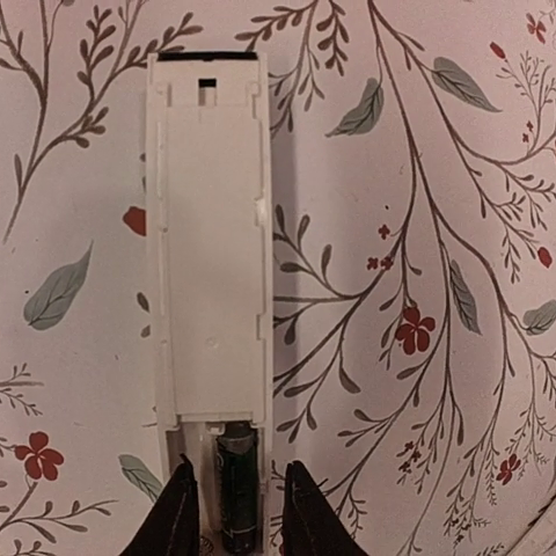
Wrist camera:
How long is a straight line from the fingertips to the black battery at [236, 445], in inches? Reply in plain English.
The straight-line distance between the gripper tips and the black battery at [236, 445] is 0.4 in.

